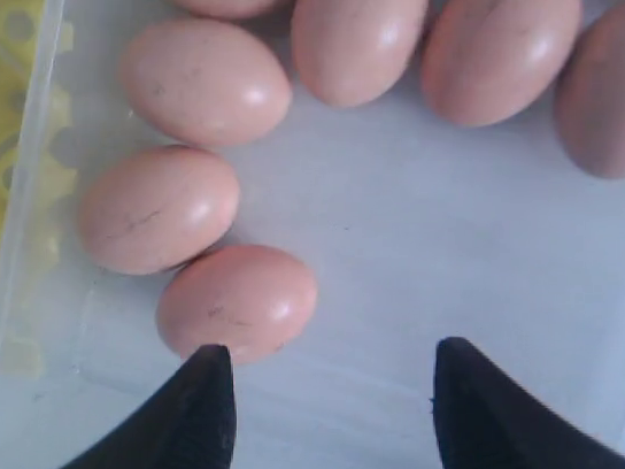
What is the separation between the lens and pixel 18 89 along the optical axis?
0.737 feet

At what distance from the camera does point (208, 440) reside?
9.9cm

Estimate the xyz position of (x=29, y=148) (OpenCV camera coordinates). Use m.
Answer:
(-0.112, -0.034, 0.227)

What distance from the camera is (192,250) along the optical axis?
19.3 cm

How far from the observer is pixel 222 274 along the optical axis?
0.642ft

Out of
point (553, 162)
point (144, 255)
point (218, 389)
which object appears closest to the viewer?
point (218, 389)

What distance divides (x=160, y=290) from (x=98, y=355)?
0.040m

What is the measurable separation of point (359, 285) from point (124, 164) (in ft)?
0.330

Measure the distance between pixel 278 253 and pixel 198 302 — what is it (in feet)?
0.108

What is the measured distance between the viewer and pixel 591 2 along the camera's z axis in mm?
207

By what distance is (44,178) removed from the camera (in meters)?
0.230

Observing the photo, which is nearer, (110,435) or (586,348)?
(110,435)

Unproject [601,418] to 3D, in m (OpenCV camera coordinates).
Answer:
(0.118, 0.075, 0.231)

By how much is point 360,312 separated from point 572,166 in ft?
0.329

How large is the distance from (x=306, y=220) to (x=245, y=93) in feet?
0.197

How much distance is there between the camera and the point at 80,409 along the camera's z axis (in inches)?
9.77

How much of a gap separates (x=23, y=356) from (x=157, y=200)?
10.9 centimetres

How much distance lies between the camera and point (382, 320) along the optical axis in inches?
9.12

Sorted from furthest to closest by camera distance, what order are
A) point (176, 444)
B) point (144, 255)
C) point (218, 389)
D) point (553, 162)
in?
point (553, 162) > point (144, 255) > point (218, 389) > point (176, 444)

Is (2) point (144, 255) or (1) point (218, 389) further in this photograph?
(2) point (144, 255)

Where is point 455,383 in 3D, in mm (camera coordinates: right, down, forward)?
(26, 27, 102)

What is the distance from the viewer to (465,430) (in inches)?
3.88

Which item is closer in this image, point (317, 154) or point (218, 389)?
point (218, 389)
